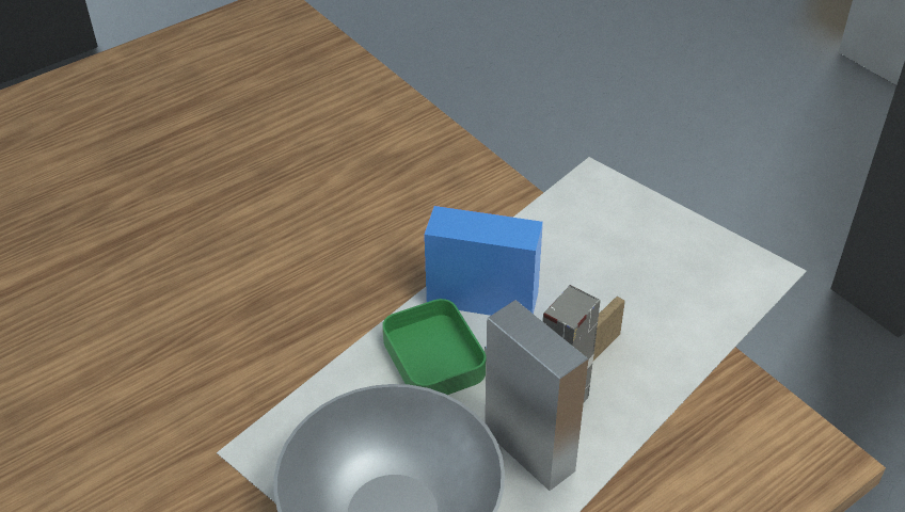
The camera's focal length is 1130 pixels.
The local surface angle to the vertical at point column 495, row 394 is 0°.
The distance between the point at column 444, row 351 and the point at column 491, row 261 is 9.7 centimetres.
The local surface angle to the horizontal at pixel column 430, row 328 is 0°.
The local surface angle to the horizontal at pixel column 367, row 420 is 55°.
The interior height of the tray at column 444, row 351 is 2.1 centimetres.
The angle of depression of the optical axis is 44°.
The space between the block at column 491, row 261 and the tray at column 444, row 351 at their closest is 0.9 centimetres.
